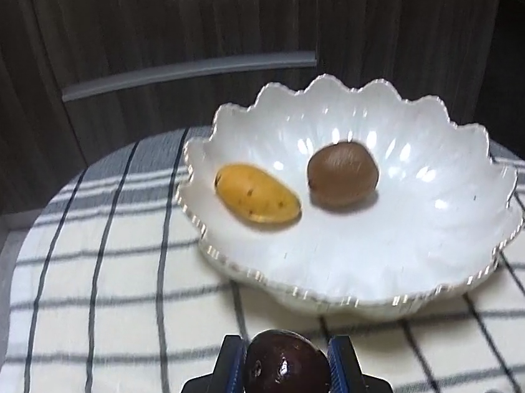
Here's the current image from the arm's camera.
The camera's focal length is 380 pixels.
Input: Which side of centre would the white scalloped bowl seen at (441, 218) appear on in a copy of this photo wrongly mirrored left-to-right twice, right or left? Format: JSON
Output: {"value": "right"}
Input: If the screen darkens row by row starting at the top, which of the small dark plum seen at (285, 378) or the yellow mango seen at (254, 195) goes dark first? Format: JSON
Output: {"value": "the yellow mango"}
